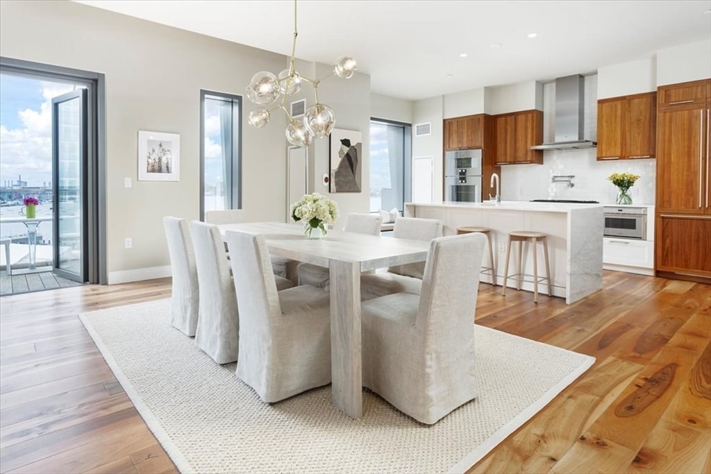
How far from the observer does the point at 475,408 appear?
7.06 feet

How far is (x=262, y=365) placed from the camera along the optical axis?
2.21 metres

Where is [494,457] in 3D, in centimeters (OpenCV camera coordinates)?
(56, 89, 177)

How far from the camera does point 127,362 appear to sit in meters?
2.72

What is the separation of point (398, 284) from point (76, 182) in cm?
423

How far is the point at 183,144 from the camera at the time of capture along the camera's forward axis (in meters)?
5.40

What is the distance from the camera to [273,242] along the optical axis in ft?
9.07

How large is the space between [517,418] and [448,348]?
1.53 feet

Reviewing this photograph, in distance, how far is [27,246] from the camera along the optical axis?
5.88m

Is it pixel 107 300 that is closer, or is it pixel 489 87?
pixel 107 300

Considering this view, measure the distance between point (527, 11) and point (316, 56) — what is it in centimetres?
253

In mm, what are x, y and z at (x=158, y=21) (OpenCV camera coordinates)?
(-1984, -2177, 4410)

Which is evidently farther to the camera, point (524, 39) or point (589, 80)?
point (589, 80)

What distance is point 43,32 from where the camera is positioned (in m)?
4.36

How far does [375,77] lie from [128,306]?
15.7 ft

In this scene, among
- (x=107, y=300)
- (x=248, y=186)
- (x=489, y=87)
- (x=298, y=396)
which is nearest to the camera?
(x=298, y=396)

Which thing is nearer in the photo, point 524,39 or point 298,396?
point 298,396

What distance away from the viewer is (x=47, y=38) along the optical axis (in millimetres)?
4391

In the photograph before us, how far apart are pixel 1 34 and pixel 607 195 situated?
7555mm

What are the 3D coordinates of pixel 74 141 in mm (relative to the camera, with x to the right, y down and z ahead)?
(-3265, -1106, 5086)

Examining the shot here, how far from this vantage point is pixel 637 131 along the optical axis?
5.84 m

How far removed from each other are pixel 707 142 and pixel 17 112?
334 inches

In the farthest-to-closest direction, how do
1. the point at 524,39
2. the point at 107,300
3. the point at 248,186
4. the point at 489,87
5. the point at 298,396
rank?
1. the point at 489,87
2. the point at 248,186
3. the point at 524,39
4. the point at 107,300
5. the point at 298,396
